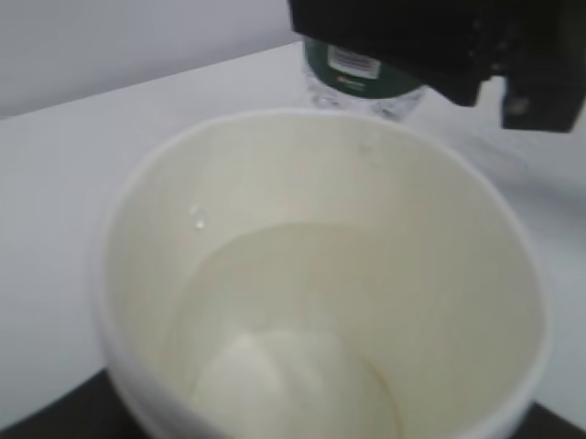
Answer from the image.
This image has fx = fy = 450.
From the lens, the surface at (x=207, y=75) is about 0.38 metres away.
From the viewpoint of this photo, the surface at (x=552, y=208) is 0.25 metres away.
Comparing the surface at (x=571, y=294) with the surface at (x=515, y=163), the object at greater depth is the surface at (x=515, y=163).
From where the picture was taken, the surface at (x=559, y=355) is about 0.18 metres away.
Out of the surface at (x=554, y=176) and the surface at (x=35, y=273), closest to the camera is the surface at (x=35, y=273).
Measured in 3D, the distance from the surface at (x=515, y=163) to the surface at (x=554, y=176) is 0.02 metres.
